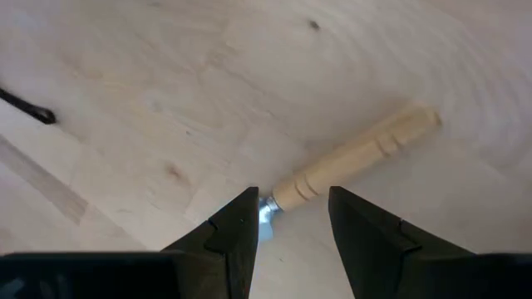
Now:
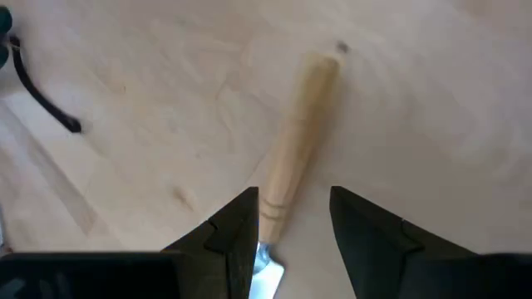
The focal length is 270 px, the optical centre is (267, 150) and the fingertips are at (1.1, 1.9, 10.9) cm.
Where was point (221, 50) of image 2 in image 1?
[200, 32]
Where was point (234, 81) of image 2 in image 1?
[217, 61]
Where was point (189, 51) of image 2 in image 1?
[167, 35]
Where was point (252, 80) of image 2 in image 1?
[235, 59]
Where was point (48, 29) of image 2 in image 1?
out of view
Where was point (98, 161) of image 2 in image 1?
[80, 149]
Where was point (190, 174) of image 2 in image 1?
[182, 151]
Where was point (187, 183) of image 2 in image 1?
[179, 160]
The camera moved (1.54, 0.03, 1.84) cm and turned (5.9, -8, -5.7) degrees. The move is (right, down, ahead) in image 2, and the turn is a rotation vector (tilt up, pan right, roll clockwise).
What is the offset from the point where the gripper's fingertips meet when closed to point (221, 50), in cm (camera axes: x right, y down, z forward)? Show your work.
Same point in image 1: (200, 32)
Lens distortion: small
With the camera's turn undone = (200, 32) rotated by (-5.9, 8, 5.7) degrees = (251, 62)
Shift in x = 251 − 221 = 30 px
Pixels from centre = 251 − 267 = -16 px
Depth = (focal length × move right − pixels from centre × move ahead) / shift = (270 × 1.54 − (-16) × 1.84) / 30 = (415.8 − (-29.44)) / 30 = 445.24 / 30 = 14.8 cm
Right of the camera = (x − centre x) × depth / focal length = (221 − 267) × 14.8 / 270 = -2.5 cm
Down from the camera = (y − centre y) × depth / focal length = (50 − 150) × 14.8 / 270 = -5.5 cm
Offset = (right, down, depth) − fingertips = (-2.5, -5.5, 14.8) − (1.1, 1.9, 10.9) = (-3.6, -7.4, 3.9) cm
Between the fingers? no
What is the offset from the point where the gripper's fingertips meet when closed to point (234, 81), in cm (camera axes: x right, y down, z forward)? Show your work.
Same point in image 1: (217, 61)
Lens distortion: small
With the camera's turn undone = (217, 61) rotated by (-5.9, 8, 5.7) degrees = (263, 89)
Shift in x = 263 − 234 = 29 px
Pixels from centre = 263 − 267 = -4 px
Depth = (focal length × move right − pixels from centre × move ahead) / shift = (270 × 1.54 − (-4) × 1.84) / 29 = (415.8 − (-7.36)) / 29 = 423.16 / 29 = 14.6 cm
Right of the camera = (x − centre x) × depth / focal length = (234 − 267) × 14.6 / 270 = -1.8 cm
Down from the camera = (y − centre y) × depth / focal length = (81 − 150) × 14.6 / 270 = -3.7 cm
Offset = (right, down, depth) − fingertips = (-1.8, -3.7, 14.6) − (1.1, 1.9, 10.9) = (-2.9, -5.6, 3.7) cm
Between the fingers? no
